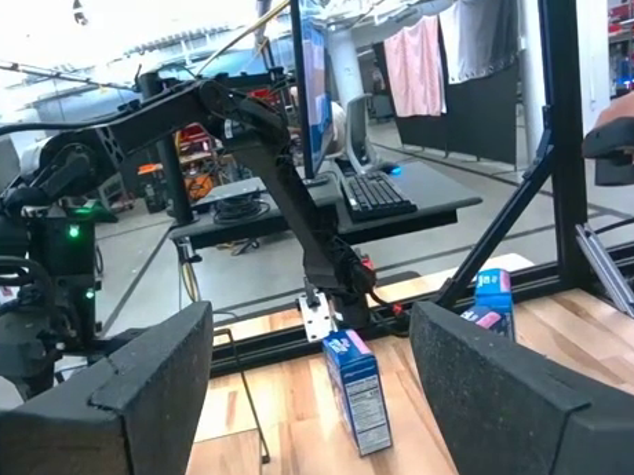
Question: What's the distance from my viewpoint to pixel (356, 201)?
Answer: 118.2 cm from the camera.

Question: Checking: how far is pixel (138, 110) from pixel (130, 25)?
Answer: Approximately 503.0 cm.

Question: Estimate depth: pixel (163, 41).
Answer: 476.7 cm.

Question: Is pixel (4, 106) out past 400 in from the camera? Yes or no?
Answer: No

